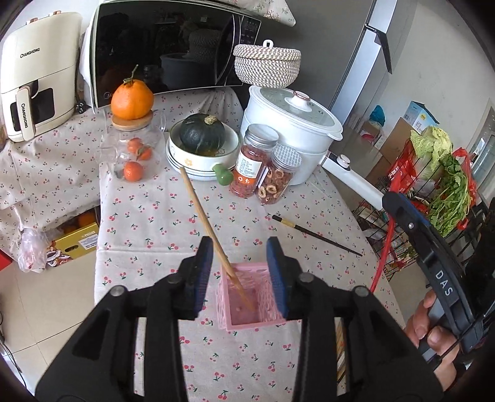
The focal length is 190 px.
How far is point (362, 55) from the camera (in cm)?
37.3
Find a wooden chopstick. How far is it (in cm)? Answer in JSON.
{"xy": [219, 250], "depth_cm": 17.9}
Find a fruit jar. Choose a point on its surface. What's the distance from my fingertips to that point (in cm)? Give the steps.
Where the fingertips would meet: at (238, 244), depth ≈ 13.1 cm
Fruit jar: at (260, 138), depth ≈ 30.1 cm
Ahead = object depth − fingertip depth = 30.1 − 13.1 = 17.0 cm
Right of the fingertips ≈ 3.5 cm
Down from the fingertips ≈ -12.6 cm
Total distance = √(ahead² + right² + down²) = √(17.0² + 3.5² + (-12.6)²) = 21.4 cm
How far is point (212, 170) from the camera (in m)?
0.365
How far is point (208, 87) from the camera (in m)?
0.485
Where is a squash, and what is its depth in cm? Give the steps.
Position in the image: (201, 133)
Edges: (179, 130), (225, 138)
Size in the image = √((225 − 179)² + (138 − 130)²) = 47 px
True size ≈ 9.4 cm
Distance = focal length × true size / size in the image = 190 × 9.4 / 47 = 38.0 cm
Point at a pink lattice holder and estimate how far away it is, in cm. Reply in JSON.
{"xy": [256, 292], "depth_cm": 25.8}
